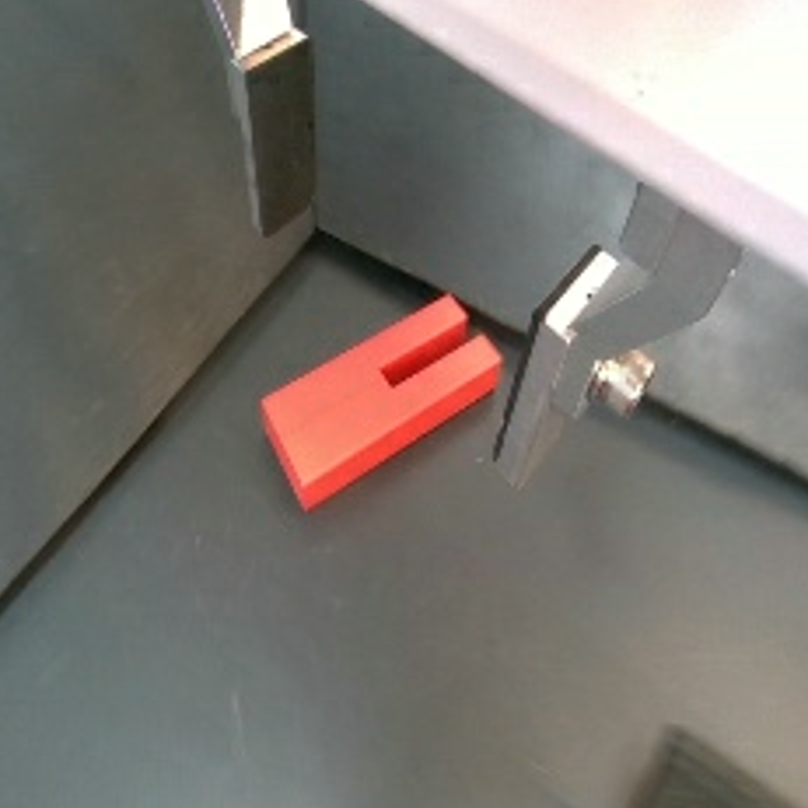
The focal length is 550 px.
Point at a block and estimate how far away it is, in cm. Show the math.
Position in the image: (358, 407)
Edges: (280, 458), (464, 338)
Size in pixels = sqrt((464 - 280)^2 + (458 - 338)^2) = 220 px
Real size: about 10.1 cm
Depth = focal length * real size / size in pixels = 550 * 10.1 / 220 = 25.2 cm
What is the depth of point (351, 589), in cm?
20.7
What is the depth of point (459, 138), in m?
0.271
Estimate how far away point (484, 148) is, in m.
0.267
